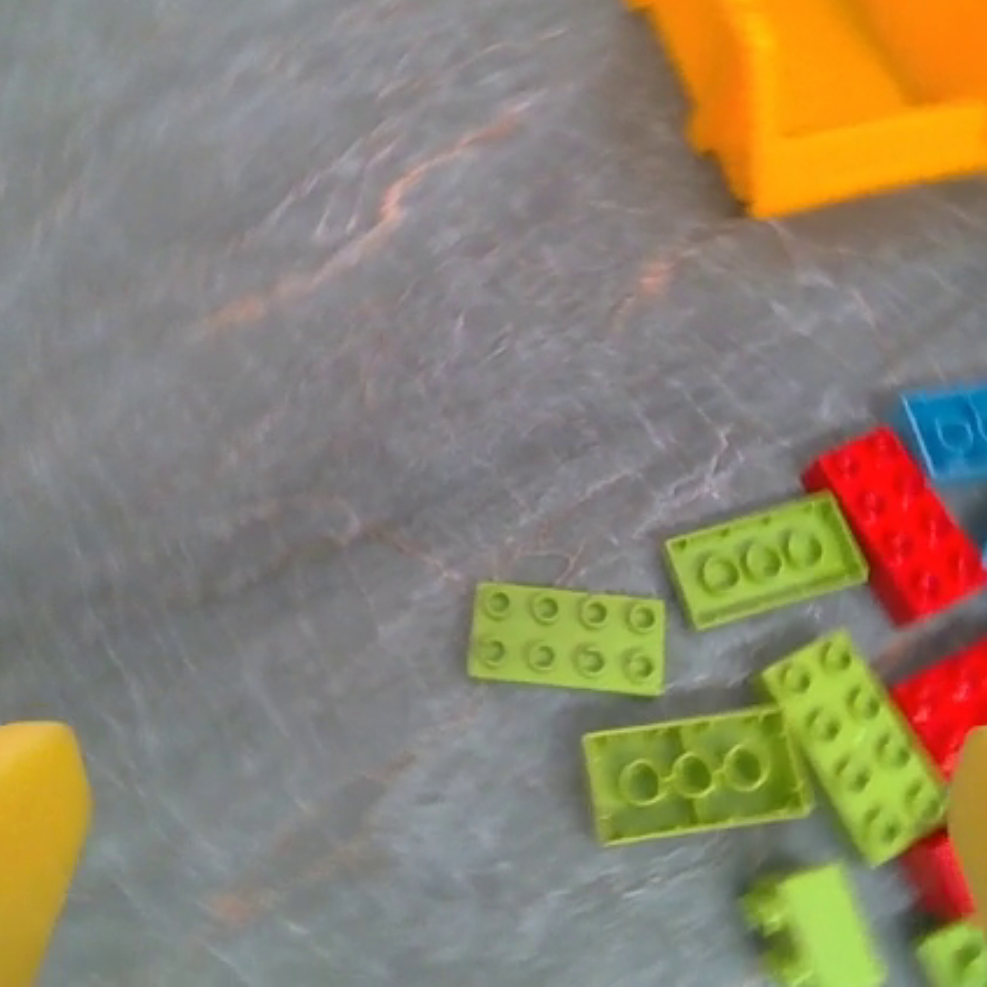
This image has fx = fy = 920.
(1) What depth would a depth sensor at the camera report for the green lego near (752, 565)? In centimeters, please. Leave out the unit.
Solution: 31.4
(2) What's the horizontal offset of the studs-up lime lego near (540, 635) from the tool tip in this view? In centimeters, please.
Solution: right by 0.8
(3) Ignoring left-right and up-down, how far ahead of the fingers along the gripper's pointing direction is the orange bin near (876, 29)? In centimeters, please. Leave out the unit.
Solution: 40.1
(4) For alignment with the green lego near (752, 565), would you move the gripper left or right?
Solution: right
